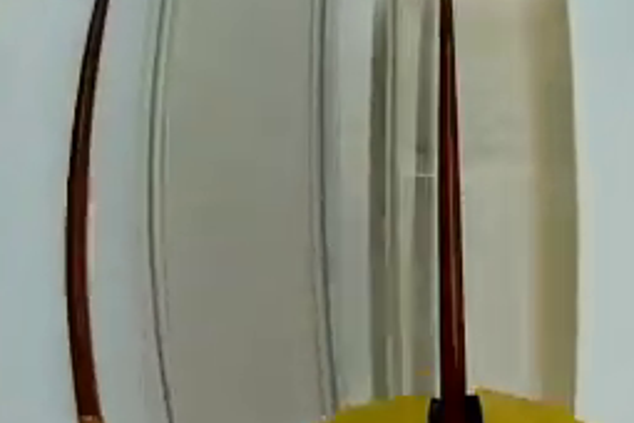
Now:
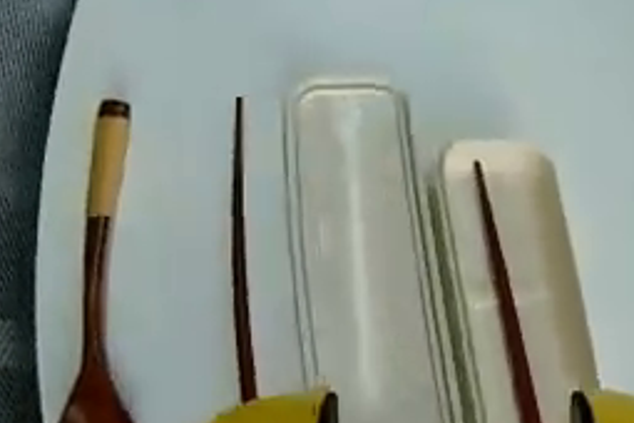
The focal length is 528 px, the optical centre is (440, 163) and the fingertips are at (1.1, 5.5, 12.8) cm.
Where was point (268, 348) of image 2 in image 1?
[108, 197]
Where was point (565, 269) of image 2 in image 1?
[560, 143]
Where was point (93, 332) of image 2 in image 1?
out of view
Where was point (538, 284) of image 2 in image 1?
[521, 156]
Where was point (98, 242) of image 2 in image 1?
out of view
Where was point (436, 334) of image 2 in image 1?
[320, 202]
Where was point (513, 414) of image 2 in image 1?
[434, 346]
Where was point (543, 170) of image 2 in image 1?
out of view
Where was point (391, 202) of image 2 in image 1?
[289, 18]
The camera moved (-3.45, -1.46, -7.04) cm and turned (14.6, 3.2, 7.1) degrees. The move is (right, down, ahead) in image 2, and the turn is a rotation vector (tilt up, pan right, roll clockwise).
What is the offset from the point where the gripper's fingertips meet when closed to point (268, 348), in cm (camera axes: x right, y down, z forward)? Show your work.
In image 1: (108, 197)
Lens distortion: too large to triangulate
Estimated depth ≈ 19.0 cm
Right of the camera ≈ -6.7 cm
Down from the camera ≈ 7.3 cm
From the fingertips = (right, down, depth) − fingertips = (-6.7, 7.3, 19.0) − (1.1, 5.5, 12.8) = (-7.8, 1.8, 6.2) cm
Between the fingers? no
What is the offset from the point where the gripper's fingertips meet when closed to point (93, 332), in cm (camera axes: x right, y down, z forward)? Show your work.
In image 1: out of view, so can't triangulate
Estimated depth ≈ 16.6 cm
Right of the camera ≈ -13.6 cm
Down from the camera ≈ 6.6 cm
From the fingertips = (right, down, depth) − fingertips = (-13.6, 6.6, 16.6) − (1.1, 5.5, 12.8) = (-14.7, 1.1, 3.8) cm
Between the fingers? no
